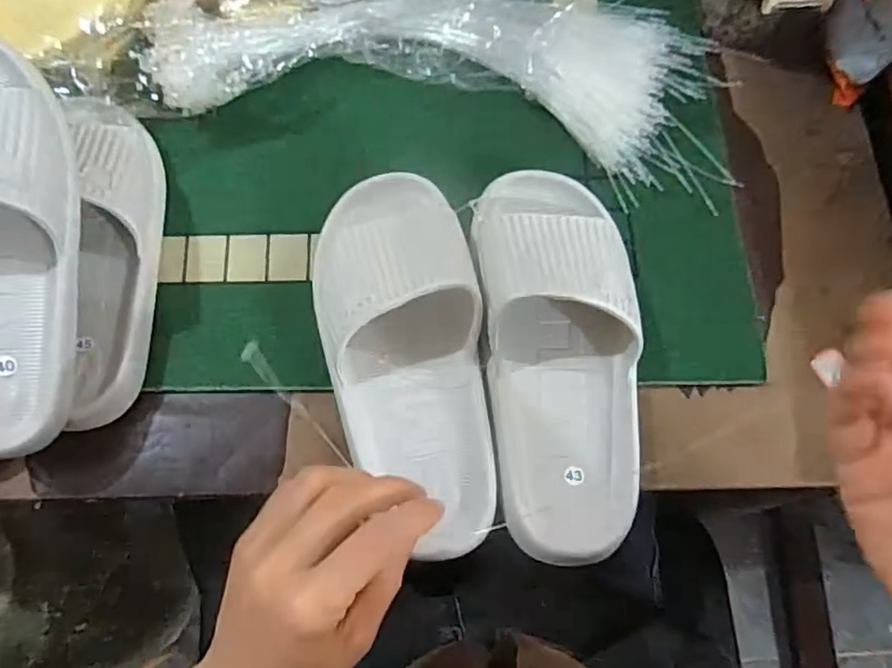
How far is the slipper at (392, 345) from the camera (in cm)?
40.3
